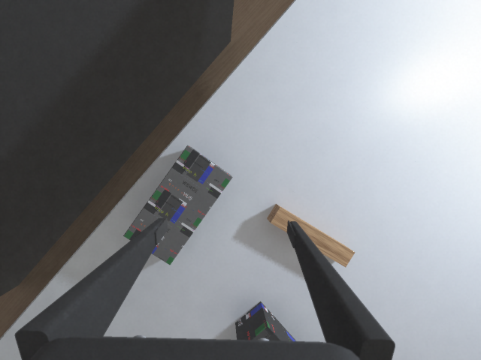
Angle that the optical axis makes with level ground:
83 deg
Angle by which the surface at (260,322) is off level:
90 deg
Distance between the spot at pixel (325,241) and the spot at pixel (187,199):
0.186 meters
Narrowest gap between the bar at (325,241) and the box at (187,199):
0.073 meters
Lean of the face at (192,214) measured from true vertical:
90 deg
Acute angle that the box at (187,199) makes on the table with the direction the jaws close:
56 deg
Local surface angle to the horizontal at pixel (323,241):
0 deg
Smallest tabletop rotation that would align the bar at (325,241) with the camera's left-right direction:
32 deg
